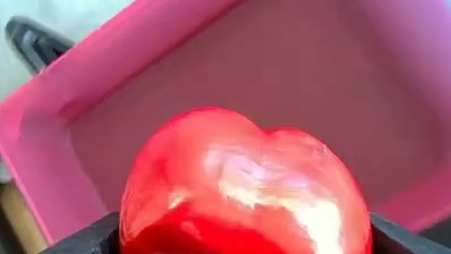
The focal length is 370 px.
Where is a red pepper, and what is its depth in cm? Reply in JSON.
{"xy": [247, 242], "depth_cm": 7.4}
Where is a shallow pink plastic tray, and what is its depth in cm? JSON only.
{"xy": [323, 43], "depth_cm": 23.8}
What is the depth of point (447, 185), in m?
0.205
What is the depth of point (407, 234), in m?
0.086
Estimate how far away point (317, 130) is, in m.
0.241
